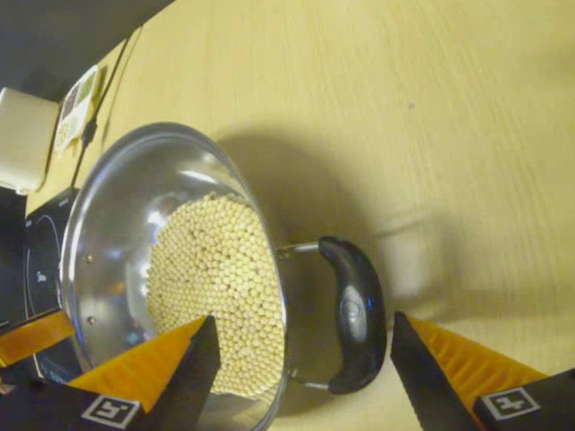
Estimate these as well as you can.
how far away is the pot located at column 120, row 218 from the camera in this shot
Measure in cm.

30.9 cm

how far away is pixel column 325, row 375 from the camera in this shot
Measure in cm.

20.8 cm

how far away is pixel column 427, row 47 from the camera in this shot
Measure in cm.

20.0 cm

